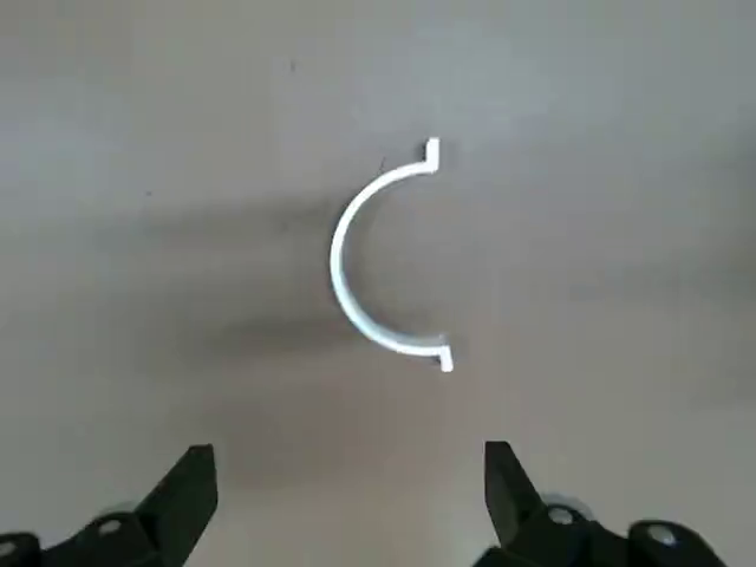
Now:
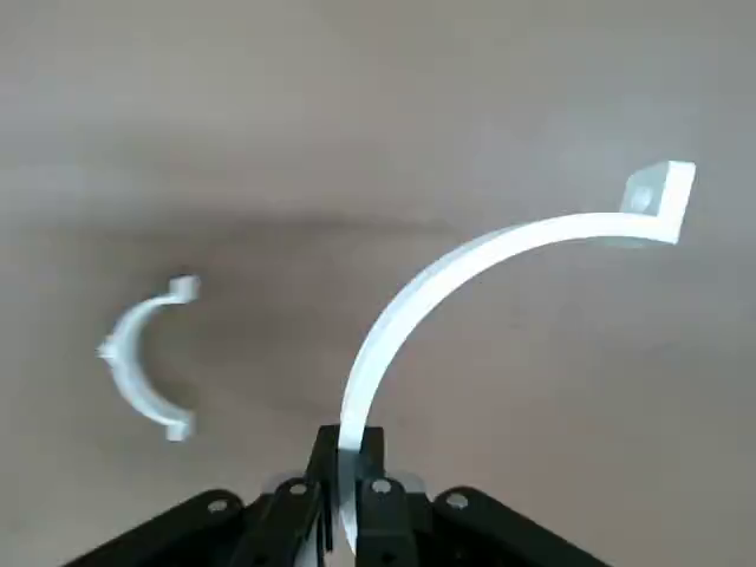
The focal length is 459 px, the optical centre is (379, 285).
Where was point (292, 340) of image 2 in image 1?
out of view
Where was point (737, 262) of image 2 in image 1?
[327, 122]
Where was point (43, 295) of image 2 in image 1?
out of view
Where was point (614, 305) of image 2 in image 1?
[226, 191]
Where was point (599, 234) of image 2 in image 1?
moved
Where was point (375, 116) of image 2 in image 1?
out of view
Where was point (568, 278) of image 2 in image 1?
[171, 172]
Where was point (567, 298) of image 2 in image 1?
[178, 193]
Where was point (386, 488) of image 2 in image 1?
on the gripper
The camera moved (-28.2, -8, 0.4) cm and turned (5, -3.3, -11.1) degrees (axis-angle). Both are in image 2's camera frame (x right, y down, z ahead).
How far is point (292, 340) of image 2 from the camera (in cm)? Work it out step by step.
Match in image 1: out of view, so can't triangulate
Depth ≈ 40.3 cm
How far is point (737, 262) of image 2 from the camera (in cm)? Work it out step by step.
Match in image 1: (327, 122)
Lens distortion: small
Corrected for the turn = (327, 122) rotated by (-5, 3.3, 11.1) degrees = (382, 162)
Disparity in x = 382 - 737 = -355 px
Pixels from centre = 382 - 379 = 3 px
Depth = (focal length × move right - pixels from centre × move ahead) / disparity = (459 × (-28.2) - 3 × 0.4) / (-355) = (-12943.8 - 1.2) / (-355) = -12945 / (-355) = 36.5 cm
